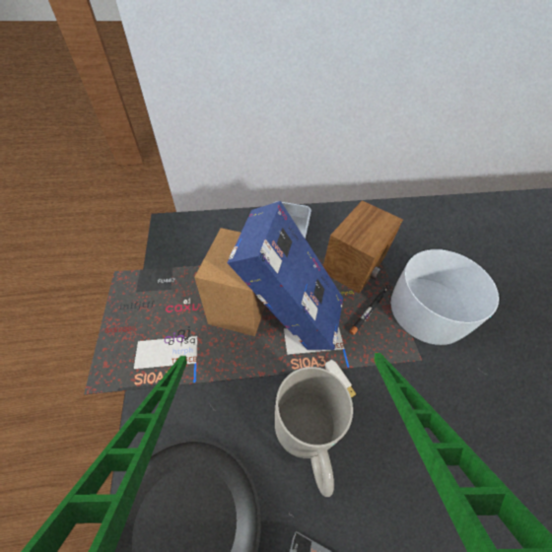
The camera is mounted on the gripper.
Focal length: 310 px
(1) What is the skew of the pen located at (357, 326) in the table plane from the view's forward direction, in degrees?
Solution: 38
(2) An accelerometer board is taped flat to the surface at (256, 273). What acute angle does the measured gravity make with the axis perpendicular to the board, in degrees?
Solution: 90
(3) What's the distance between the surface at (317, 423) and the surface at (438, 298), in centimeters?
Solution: 28.4
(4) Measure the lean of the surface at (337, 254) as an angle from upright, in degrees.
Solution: 0
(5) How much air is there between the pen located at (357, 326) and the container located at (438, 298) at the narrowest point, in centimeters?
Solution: 1.1
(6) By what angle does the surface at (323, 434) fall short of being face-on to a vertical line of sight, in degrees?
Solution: 0
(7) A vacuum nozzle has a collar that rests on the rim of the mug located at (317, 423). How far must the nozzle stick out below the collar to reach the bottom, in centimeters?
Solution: 8.9
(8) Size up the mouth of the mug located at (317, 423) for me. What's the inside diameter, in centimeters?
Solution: 7.5
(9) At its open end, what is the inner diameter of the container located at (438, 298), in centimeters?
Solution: 12.4
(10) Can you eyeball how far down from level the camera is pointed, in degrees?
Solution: 53
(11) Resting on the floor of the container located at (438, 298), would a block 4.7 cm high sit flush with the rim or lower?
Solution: Yes
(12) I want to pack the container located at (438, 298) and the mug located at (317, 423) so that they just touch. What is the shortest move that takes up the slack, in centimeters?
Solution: 16.6
